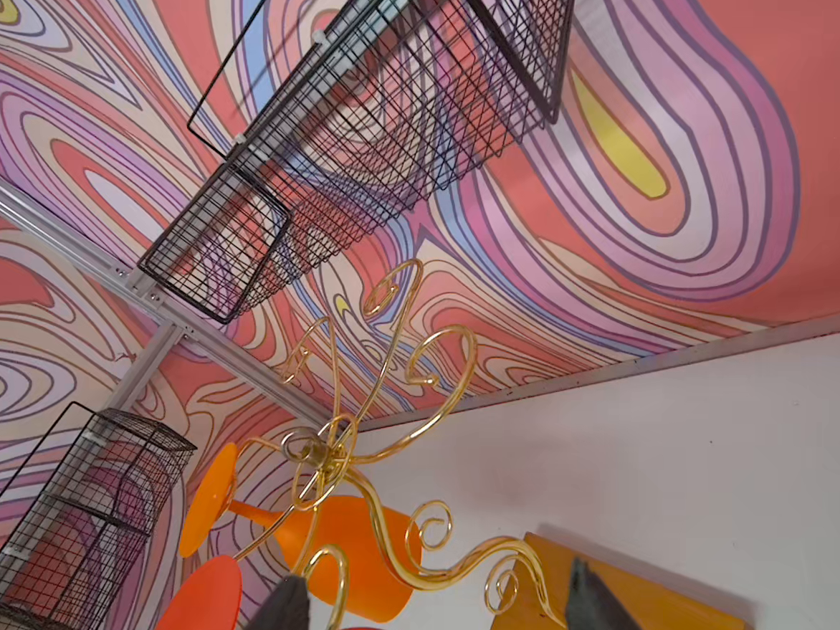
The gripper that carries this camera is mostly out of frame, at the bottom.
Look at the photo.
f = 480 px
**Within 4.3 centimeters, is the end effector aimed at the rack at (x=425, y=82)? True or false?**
False.

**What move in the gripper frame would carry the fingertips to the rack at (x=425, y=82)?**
1.1 centimeters left; 7.7 centimeters up; 41.9 centimeters forward.

